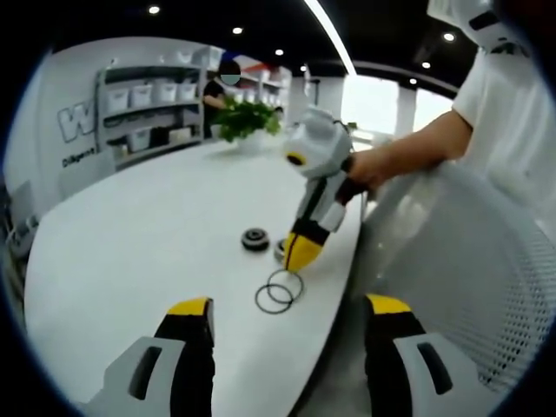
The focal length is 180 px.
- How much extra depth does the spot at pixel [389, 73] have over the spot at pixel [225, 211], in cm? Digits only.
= 286
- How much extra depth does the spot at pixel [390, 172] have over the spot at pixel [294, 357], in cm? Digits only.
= 9
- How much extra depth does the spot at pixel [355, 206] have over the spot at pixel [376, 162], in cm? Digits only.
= 21
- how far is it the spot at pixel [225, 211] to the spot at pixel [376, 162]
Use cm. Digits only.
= 30
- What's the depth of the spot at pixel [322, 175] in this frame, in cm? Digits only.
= 23
